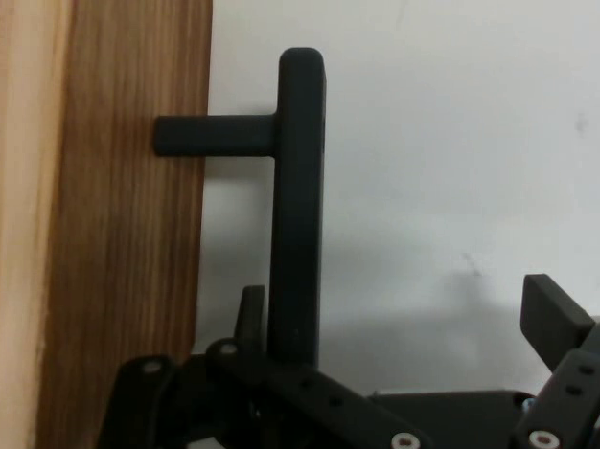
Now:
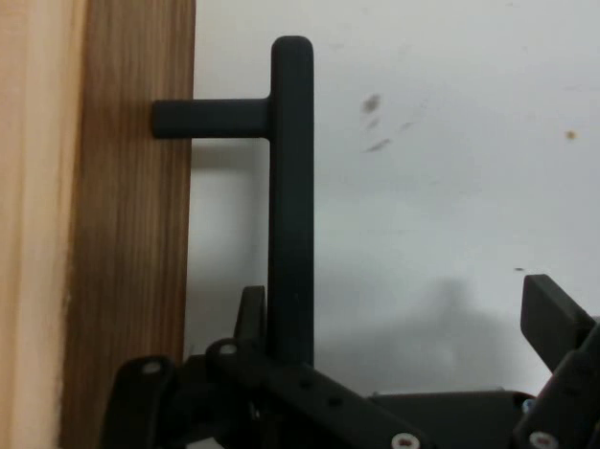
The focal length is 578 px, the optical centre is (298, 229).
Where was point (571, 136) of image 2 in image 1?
out of view
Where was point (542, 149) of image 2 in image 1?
out of view
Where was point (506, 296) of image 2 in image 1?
out of view
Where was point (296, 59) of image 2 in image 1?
moved
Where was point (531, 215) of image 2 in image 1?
out of view
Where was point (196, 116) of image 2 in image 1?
moved
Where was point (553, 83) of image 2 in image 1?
out of view
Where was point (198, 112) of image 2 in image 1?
moved
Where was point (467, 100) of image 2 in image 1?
out of view
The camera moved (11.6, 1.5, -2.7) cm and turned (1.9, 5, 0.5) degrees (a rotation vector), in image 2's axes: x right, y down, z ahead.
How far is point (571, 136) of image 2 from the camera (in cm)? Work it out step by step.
In image 1: out of view, so can't triangulate
Depth ≈ 24.2 cm
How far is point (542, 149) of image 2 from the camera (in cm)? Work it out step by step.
In image 1: out of view, so can't triangulate
Depth ≈ 24.1 cm
